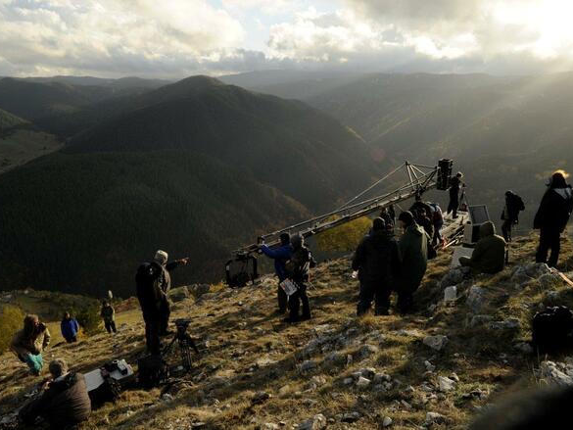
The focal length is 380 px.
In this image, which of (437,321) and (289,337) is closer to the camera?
(437,321)

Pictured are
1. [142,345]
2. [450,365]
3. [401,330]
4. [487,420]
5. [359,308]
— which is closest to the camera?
[487,420]

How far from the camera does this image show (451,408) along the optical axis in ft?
17.3

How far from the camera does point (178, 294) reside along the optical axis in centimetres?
5672

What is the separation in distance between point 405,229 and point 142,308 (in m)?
7.32

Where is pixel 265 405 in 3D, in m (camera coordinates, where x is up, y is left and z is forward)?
(-3.35, 0.37, 6.73)

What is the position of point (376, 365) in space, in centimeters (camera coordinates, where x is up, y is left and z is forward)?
(-274, -163, 697)

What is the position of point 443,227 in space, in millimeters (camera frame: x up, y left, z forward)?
(-665, -8059, 19867)

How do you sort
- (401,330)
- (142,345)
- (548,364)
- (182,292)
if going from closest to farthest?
1. (548,364)
2. (401,330)
3. (142,345)
4. (182,292)

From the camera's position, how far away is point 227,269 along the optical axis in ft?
65.0

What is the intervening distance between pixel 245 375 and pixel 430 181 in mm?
18885

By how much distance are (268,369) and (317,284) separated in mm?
8336

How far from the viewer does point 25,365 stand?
13.9m

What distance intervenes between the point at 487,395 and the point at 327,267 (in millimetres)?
14605

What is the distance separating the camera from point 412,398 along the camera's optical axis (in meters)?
5.79

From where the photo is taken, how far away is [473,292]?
9.18 metres

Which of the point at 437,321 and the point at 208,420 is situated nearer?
the point at 208,420

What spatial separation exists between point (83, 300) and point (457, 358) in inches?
3150

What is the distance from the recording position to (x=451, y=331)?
7892 millimetres

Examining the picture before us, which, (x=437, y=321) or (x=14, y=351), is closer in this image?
(x=437, y=321)

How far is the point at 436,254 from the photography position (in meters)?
16.1

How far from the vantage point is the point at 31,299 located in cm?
6297

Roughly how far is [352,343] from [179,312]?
13192 mm
